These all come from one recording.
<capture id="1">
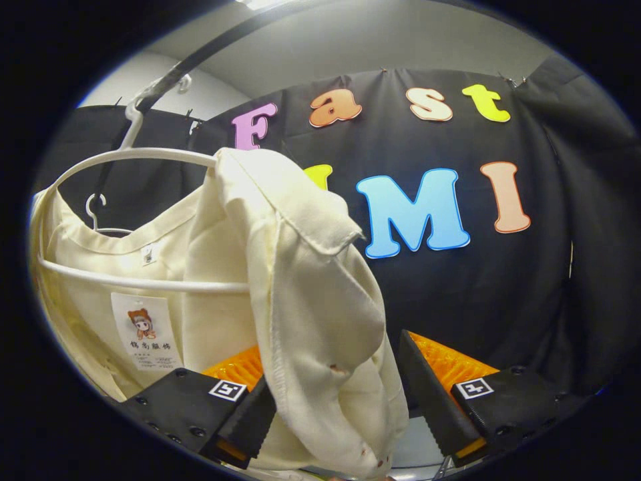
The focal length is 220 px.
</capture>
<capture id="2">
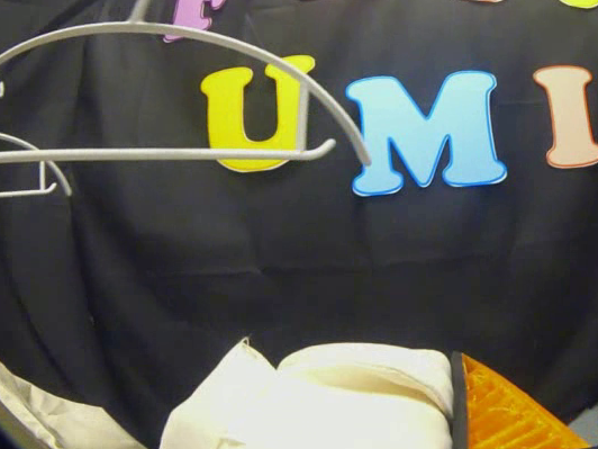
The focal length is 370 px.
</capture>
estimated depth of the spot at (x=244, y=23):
0.805 m
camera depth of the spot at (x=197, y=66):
0.848 m
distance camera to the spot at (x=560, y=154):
0.648 m
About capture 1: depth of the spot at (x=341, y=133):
0.696 m
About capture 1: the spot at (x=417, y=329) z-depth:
0.623 m
